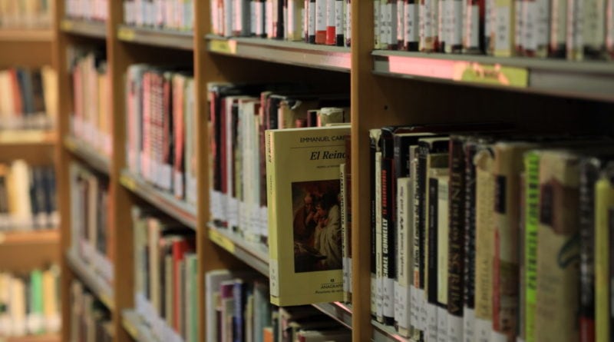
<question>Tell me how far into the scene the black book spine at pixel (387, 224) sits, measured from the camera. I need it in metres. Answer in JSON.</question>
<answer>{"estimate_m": 1.681}</answer>
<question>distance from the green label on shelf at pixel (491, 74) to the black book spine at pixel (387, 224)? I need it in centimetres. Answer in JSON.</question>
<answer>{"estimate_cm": 27.6}</answer>
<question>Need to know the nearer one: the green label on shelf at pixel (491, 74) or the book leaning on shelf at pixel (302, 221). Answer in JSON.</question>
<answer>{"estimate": "green label on shelf"}</answer>
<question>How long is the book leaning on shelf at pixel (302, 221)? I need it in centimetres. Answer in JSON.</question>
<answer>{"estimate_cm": 21.7}</answer>
